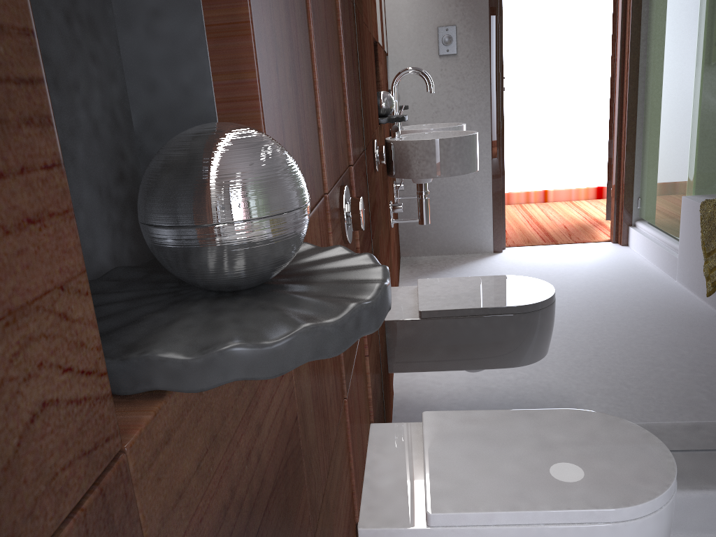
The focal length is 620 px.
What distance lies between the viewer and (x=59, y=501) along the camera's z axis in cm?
21

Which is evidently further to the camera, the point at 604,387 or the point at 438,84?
the point at 604,387

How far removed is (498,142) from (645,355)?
648 mm

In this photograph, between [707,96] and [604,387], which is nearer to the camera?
[707,96]

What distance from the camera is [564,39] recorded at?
135cm

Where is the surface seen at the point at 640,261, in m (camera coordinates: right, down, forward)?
(0.67, -0.02, 1.47)

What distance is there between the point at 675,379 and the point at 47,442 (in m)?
1.63

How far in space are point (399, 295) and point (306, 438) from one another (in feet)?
3.02

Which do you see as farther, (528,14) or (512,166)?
(512,166)

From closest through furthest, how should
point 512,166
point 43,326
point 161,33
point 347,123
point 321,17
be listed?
point 43,326 < point 161,33 < point 321,17 < point 347,123 < point 512,166

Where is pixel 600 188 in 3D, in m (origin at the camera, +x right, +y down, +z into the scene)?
(0.56, -0.18, 1.43)

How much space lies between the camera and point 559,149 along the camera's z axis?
1413 millimetres

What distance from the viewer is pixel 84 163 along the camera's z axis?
0.46 m

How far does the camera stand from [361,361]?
3.90 ft

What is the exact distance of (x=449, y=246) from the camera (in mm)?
1498

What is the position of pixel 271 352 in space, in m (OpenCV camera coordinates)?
(-0.04, 0.04, 0.30)

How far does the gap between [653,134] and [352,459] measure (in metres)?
0.99

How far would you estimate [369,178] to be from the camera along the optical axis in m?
1.47

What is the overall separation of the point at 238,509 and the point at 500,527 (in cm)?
69

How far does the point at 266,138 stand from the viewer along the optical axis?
363 millimetres

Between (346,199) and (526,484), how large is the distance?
0.56 m

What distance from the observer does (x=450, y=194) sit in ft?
4.79

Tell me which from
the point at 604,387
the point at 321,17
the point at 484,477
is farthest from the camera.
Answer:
the point at 604,387
